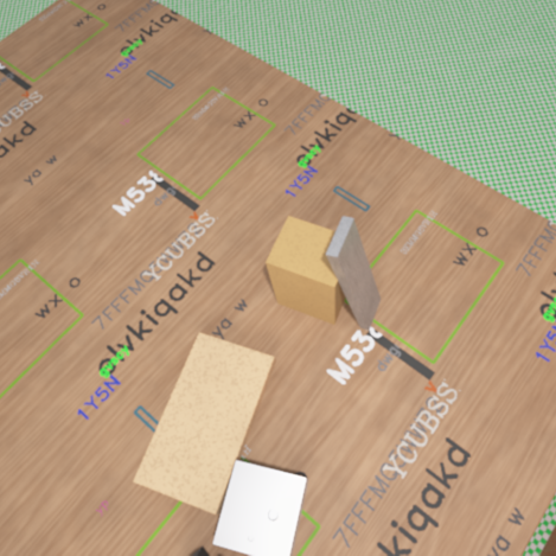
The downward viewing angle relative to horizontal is 65 deg.
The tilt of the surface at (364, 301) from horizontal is 76 deg.
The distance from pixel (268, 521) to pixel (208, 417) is 12.9 centimeters.
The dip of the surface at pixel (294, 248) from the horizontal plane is 0 deg.
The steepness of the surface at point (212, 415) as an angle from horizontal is 0 deg.
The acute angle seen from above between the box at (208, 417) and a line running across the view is 70 deg.
